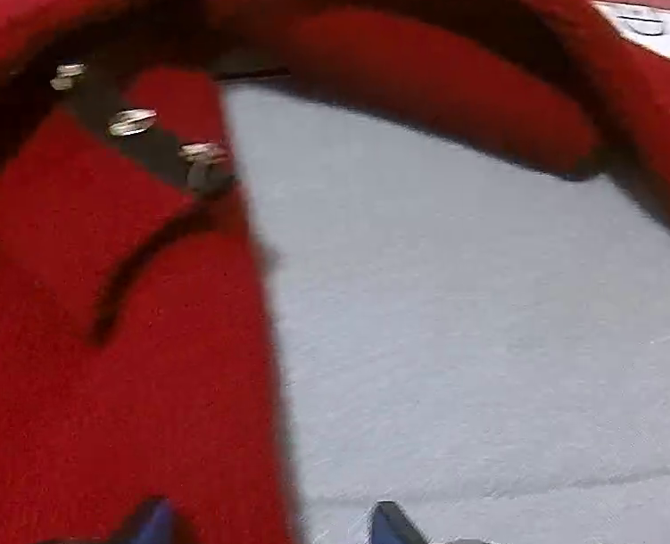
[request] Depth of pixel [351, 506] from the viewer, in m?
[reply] 0.215 m
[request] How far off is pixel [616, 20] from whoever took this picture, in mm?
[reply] 352 mm
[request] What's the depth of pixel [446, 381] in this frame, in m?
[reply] 0.239 m
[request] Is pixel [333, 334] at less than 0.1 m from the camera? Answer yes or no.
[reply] No
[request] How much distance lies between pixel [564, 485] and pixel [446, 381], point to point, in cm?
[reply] 5.8 cm
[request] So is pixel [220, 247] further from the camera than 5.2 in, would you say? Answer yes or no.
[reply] Yes
